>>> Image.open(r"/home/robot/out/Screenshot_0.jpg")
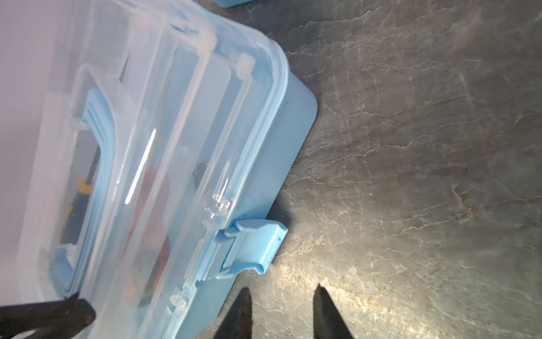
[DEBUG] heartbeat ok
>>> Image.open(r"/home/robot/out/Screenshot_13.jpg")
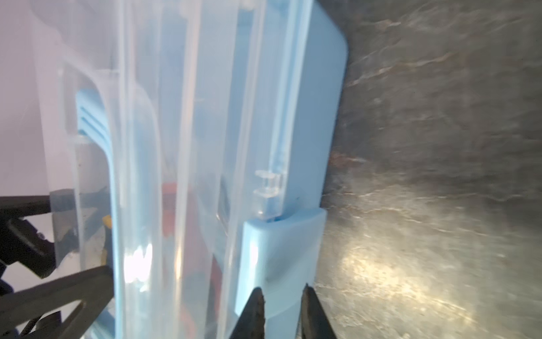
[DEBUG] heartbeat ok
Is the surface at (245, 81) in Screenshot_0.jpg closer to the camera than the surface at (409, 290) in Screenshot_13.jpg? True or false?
True
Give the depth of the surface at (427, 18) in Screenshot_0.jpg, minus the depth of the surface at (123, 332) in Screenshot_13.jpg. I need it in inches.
1.4
